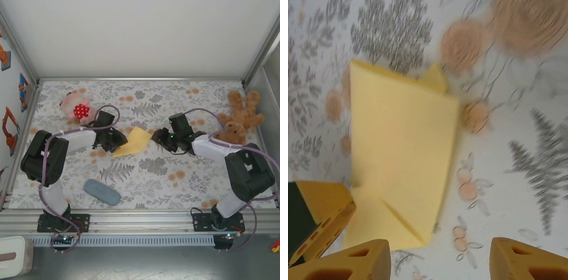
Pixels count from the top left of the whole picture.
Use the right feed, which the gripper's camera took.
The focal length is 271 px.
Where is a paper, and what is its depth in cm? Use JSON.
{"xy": [400, 147], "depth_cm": 18.1}
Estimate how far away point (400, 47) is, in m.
0.180
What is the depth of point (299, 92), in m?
0.290
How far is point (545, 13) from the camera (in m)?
0.118
